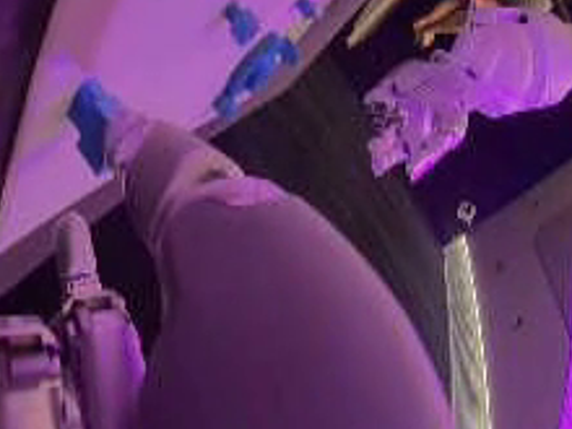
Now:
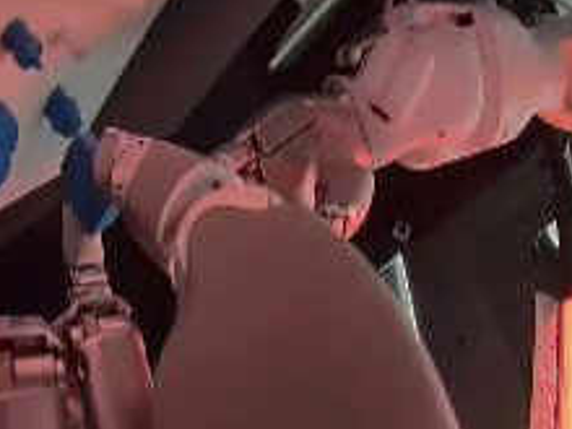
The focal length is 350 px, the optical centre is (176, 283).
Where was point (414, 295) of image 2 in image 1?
[476, 273]
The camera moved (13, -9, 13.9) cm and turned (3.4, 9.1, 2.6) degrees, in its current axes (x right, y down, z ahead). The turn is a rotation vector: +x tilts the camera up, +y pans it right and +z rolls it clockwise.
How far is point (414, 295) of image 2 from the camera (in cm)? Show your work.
In image 1: (476, 273)
Lens distortion: too large to triangulate
Depth by eye ≈ 218.9 cm
